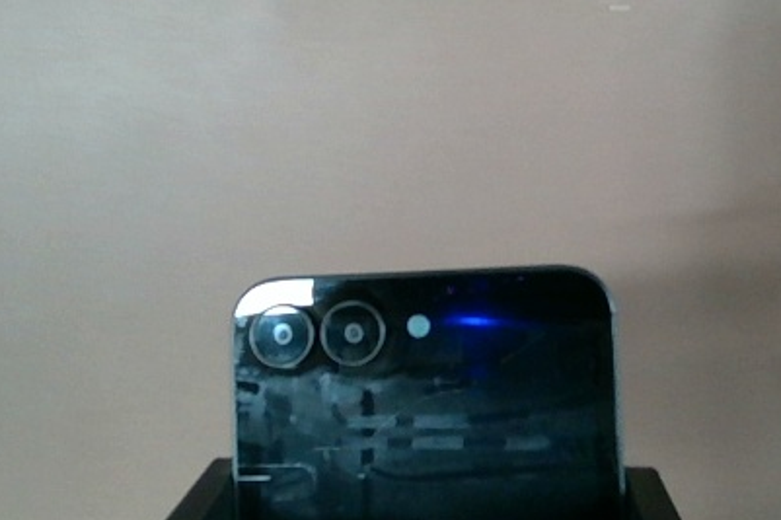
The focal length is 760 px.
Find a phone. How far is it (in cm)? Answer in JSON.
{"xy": [433, 480], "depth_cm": 14.0}
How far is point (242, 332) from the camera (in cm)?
14.3
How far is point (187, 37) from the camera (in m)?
0.389
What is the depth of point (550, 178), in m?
0.426
